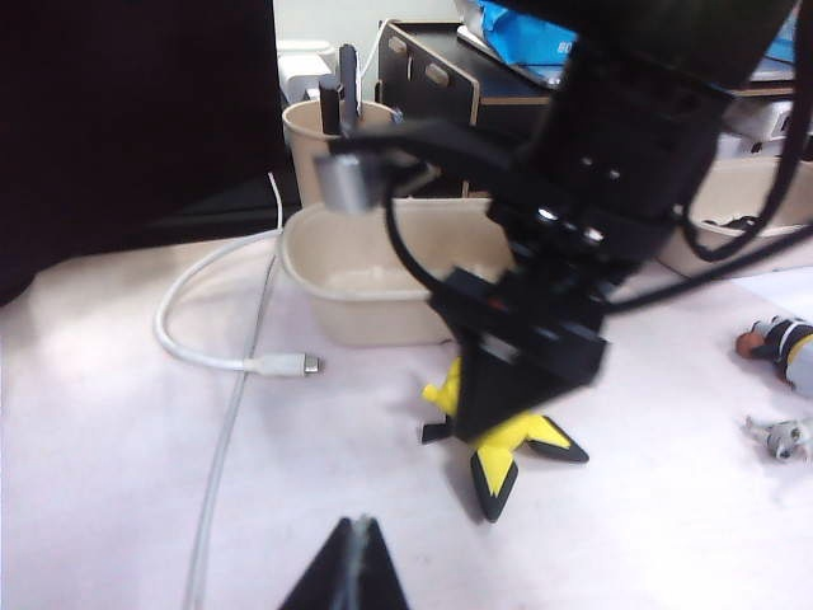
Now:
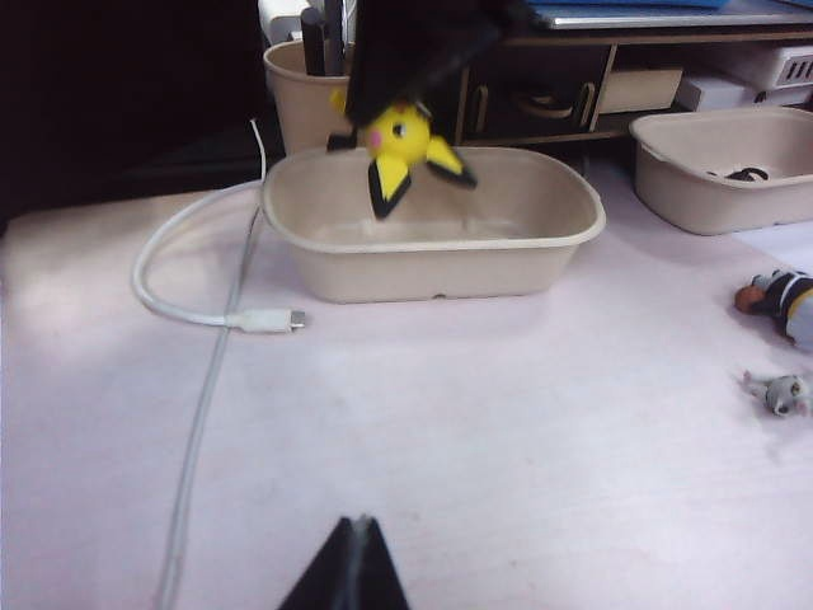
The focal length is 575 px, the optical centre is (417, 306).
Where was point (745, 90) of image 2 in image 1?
[742, 141]
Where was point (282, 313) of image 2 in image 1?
[297, 358]
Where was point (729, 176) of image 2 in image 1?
[727, 224]
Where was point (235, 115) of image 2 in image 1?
[252, 168]
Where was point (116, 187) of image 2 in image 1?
[140, 236]
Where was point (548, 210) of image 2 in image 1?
hidden
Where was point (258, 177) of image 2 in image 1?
[275, 227]
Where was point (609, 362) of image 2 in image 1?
[613, 407]
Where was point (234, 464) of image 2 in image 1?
[251, 506]
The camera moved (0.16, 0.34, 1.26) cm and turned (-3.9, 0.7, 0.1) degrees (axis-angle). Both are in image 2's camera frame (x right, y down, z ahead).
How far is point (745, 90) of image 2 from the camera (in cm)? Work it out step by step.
Match in image 1: (742, 141)
Lens distortion: small
With the camera's turn undone = (742, 141) rotated by (3.9, -0.7, -0.1) degrees = (740, 98)
Parallax in y = 98 - 90 = 8 px, too small to triangulate
Depth by eye ≈ 46.3 cm
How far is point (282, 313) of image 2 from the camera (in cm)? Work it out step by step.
Match in image 1: (297, 358)
Lens distortion: small
With the camera's turn undone = (297, 358) rotated by (3.9, -0.7, -0.1) degrees = (290, 319)
Parallax in x = 290 - 282 = 8 px, too small to triangulate
Depth by eye ≈ 29.2 cm
